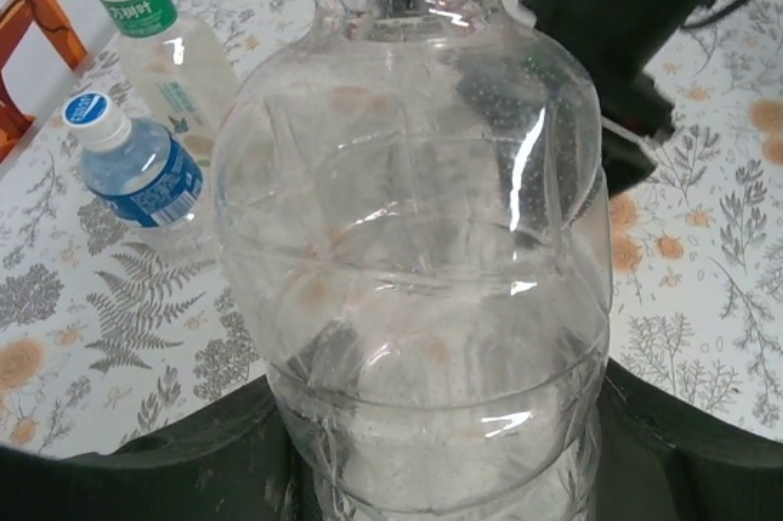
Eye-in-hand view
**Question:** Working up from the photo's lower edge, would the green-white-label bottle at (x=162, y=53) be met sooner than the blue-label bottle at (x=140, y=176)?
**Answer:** No.

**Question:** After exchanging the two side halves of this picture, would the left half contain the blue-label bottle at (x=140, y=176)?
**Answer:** No.

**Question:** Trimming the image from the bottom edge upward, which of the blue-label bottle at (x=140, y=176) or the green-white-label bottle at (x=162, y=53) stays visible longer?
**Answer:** The green-white-label bottle.

